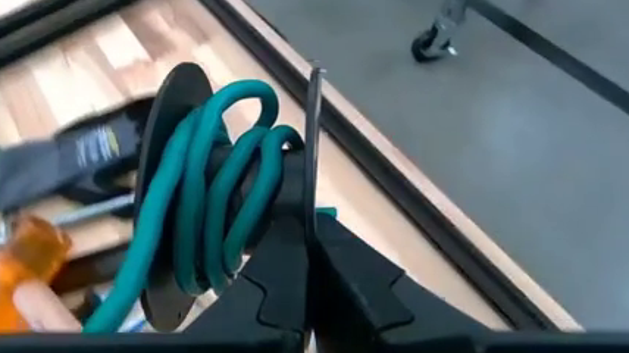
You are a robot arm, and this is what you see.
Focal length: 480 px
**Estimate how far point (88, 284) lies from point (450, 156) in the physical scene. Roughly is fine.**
123 centimetres.

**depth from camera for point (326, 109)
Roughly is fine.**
51 centimetres.

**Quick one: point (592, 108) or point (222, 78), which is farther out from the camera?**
Point (592, 108).

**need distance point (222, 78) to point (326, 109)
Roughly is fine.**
13 centimetres.

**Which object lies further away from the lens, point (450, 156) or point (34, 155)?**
Point (450, 156).

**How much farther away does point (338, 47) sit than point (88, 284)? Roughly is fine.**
131 centimetres.

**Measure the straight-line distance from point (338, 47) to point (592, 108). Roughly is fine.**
82 centimetres.

